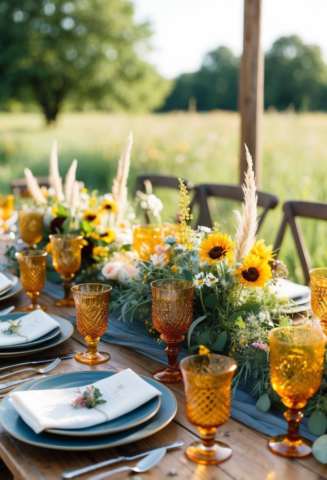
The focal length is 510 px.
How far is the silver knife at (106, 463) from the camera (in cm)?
75.0
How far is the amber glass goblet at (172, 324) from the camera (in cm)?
104.3
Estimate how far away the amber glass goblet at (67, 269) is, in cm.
151.1
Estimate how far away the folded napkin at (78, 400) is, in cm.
87.0
